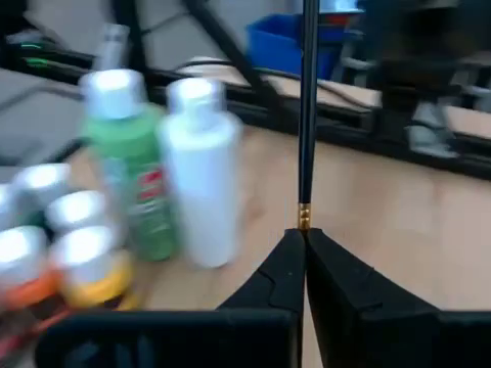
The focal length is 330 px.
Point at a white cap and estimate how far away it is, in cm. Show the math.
Pixel: (112, 87)
Edge pixels: (110, 69), (116, 119)
Size in the image = √((116 - 110)² + (119 - 69)²) = 50 px
Real size ≈ 3.1 cm
Depth = focal length · real size / size in the image = 330 · 3.1 / 50 = 20.5 cm
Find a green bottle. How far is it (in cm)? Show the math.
Pixel: (123, 118)
Edge pixels: (99, 169), (162, 161)
Size in the image = √((162 - 99)² + (169 - 161)²) = 64 px
Real size ≈ 4.0 cm
Depth = focal length · real size / size in the image = 330 · 4.0 / 64 = 20.6 cm
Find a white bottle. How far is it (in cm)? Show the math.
Pixel: (198, 132)
Edge pixels: (168, 172), (237, 173)
Size in the image = √((237 - 168)² + (173 - 172)²) = 69 px
Real size ≈ 4.6 cm
Depth = focal length · real size / size in the image = 330 · 4.6 / 69 = 22.0 cm
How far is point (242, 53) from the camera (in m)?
0.407
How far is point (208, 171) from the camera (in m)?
0.215
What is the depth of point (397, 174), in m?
0.405
